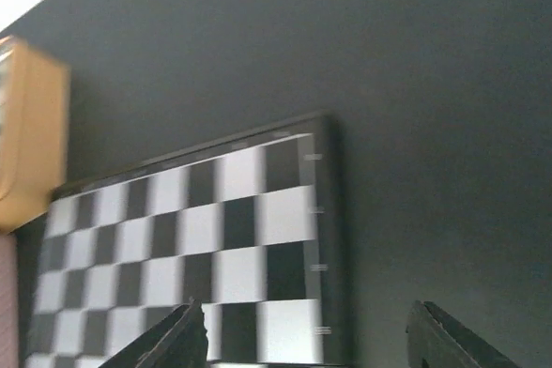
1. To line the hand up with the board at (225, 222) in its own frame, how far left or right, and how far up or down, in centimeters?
Go 4.9cm left and 4.5cm down.
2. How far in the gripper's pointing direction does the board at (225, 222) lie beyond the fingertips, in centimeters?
Estimated 12.8cm.
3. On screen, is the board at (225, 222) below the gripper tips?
No.
